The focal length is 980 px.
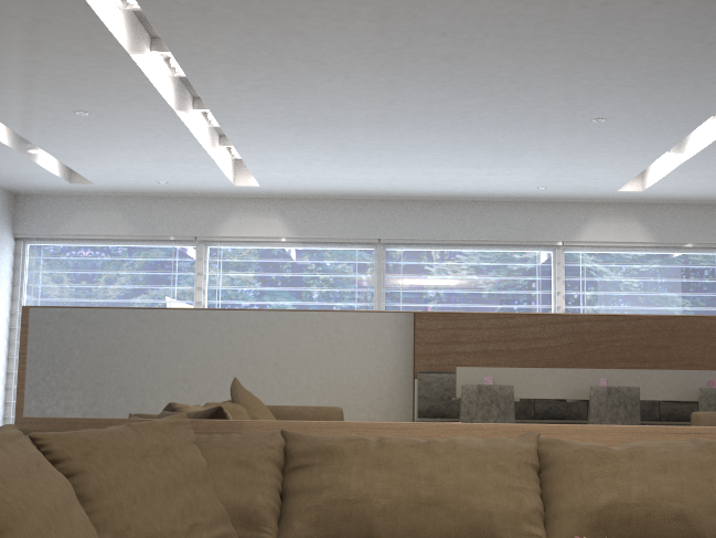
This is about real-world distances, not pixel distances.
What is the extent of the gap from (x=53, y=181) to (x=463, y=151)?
3.86 metres

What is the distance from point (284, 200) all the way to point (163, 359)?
21.9 feet

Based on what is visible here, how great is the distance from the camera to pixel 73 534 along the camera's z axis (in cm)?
183

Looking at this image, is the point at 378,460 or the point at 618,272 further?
the point at 618,272

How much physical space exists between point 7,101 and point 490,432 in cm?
454

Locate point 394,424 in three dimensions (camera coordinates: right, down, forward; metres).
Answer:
(0.11, 0.45, 2.83)

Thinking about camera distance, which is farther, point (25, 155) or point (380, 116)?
point (25, 155)

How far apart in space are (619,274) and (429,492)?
742 centimetres

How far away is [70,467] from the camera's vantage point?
2203mm

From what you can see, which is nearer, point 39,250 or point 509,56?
point 509,56

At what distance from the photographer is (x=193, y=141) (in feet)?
23.7

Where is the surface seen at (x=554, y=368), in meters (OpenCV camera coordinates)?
(0.57, 0.29, 2.84)

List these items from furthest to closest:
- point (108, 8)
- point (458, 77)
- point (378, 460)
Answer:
point (458, 77) > point (108, 8) > point (378, 460)

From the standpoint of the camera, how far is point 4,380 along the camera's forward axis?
941 centimetres

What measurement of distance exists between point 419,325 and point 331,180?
19.0 ft

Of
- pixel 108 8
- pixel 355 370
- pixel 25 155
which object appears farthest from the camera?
pixel 25 155

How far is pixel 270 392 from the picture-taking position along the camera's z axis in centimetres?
285

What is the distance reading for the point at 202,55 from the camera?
5230 millimetres

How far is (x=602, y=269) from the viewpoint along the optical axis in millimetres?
9483

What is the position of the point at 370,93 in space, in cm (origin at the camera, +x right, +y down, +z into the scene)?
(7, -106, 587)

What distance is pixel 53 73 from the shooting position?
561 cm

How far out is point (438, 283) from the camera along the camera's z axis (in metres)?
9.51

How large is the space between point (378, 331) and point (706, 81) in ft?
11.4
